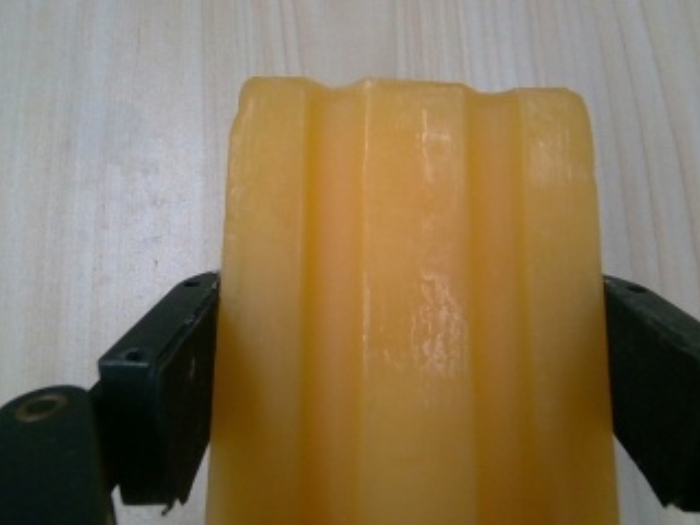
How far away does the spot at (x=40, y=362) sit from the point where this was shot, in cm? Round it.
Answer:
17 cm
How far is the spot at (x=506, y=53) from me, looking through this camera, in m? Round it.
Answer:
0.19 m
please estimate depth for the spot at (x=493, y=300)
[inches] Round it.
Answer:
3 in
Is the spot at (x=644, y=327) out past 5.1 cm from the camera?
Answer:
Yes
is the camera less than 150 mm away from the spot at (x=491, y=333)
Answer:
Yes
